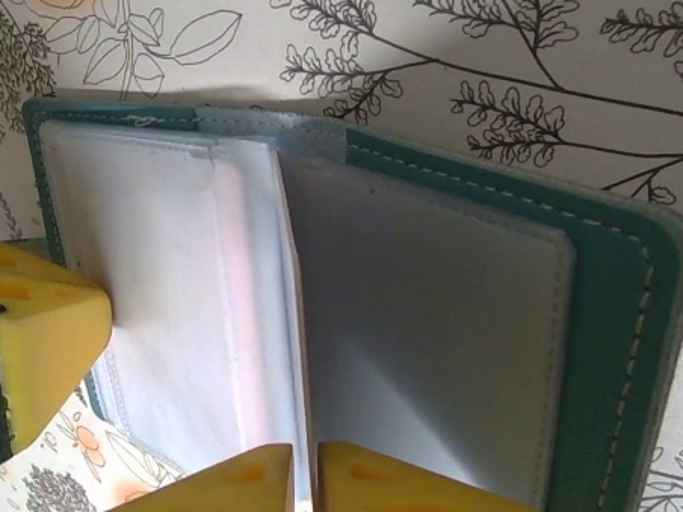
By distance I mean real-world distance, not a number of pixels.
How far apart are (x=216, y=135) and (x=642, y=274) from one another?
0.081 m

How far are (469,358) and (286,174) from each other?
1.95 inches

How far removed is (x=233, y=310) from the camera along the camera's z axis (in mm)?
131

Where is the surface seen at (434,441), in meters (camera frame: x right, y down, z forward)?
(0.019, 0.037, 0.121)

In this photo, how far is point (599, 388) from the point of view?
0.097 metres

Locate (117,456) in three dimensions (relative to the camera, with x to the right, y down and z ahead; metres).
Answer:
(-0.079, 0.070, 0.202)

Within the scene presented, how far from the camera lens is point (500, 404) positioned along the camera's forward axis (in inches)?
4.28

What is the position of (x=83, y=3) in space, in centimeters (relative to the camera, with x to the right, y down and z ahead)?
(-5.9, -5.8, 13.0)

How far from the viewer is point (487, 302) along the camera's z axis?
0.338 feet

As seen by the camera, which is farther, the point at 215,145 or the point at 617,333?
the point at 215,145

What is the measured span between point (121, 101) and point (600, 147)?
10.3cm

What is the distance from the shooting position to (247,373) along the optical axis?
0.137 meters

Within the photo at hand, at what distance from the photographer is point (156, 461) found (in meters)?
0.191

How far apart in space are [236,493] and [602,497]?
67 mm

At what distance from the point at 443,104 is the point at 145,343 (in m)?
0.098

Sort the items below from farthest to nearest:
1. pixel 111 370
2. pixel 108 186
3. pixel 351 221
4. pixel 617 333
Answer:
pixel 111 370, pixel 108 186, pixel 351 221, pixel 617 333

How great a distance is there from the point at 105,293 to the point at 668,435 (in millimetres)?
128

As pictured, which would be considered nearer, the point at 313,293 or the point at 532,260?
the point at 532,260

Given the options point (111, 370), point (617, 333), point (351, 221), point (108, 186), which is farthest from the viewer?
point (111, 370)

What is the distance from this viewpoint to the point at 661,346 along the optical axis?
3.59 inches

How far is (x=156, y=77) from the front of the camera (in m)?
0.129

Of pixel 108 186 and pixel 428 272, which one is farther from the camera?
pixel 108 186

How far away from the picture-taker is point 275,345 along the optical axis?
131 mm
